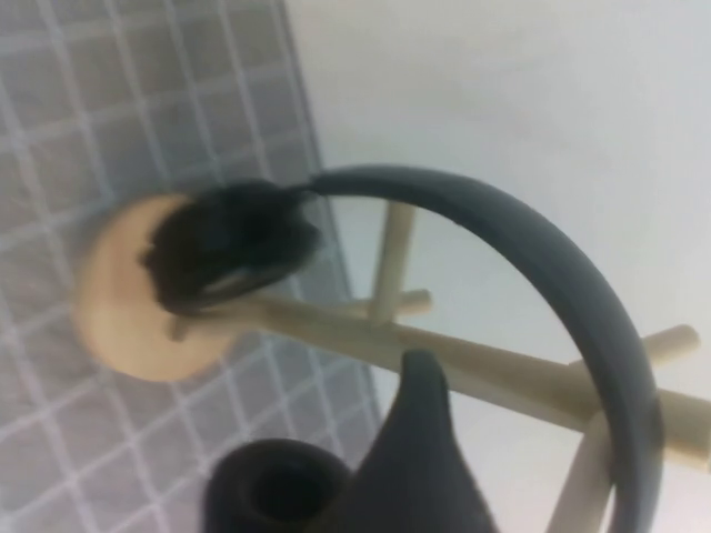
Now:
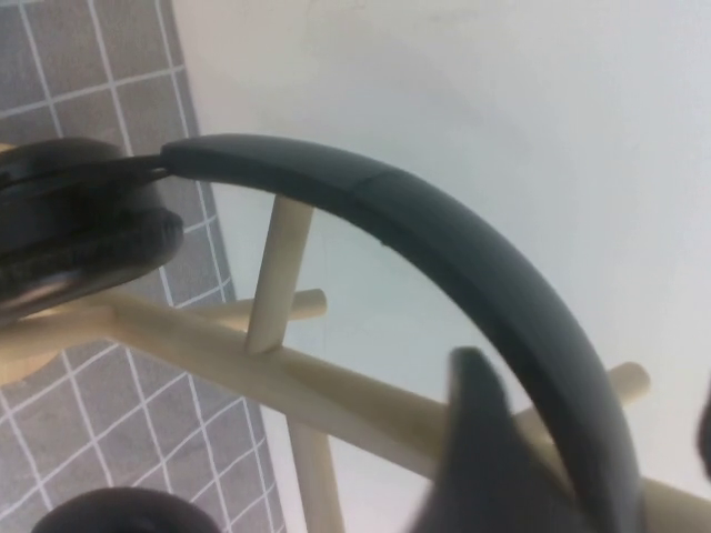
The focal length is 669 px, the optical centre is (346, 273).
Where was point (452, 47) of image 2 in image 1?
[478, 89]
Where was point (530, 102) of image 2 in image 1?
[549, 131]
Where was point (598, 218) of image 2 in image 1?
[619, 227]
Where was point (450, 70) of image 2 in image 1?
[478, 109]
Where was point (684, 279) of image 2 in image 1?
[703, 276]
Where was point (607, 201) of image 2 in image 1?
[626, 211]
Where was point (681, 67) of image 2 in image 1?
[678, 90]
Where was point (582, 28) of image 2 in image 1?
[588, 64]
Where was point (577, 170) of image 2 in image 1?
[596, 186]
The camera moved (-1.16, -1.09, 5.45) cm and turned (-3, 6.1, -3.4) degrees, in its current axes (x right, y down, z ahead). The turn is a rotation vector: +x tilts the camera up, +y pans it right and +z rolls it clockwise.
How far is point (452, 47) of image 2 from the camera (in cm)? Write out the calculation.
Same point in image 1: (478, 89)
Lens distortion: small
Without the rotation = (478, 89) rotated by (3, -6.1, 3.4) degrees = (418, 60)
Parallax in x = 418 - 452 = -34 px
Pixels from centre = 418 - 346 = 72 px
Depth = (focal length · move right - pixels from centre · move ahead) / parallax = (669 · (-1.16) - 72 · 5.45) / (-34) = (-776.04 - 392.4) / (-34) = -1168.44 / (-34) = 34.4 cm
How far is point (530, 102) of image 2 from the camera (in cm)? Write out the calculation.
Same point in image 1: (549, 131)
Lens distortion: small
Without the rotation = (549, 131) rotated by (3, -6.1, 3.4) degrees = (484, 108)
Parallax in x = 484 - 530 = -46 px
Pixels from centre = 484 - 346 = 138 px
Depth = (focal length · move right - pixels from centre · move ahead) / parallax = (669 · (-1.16) - 138 · 5.45) / (-46) = (-776.04 - 752.1) / (-46) = -1528.14 / (-46) = 33.2 cm
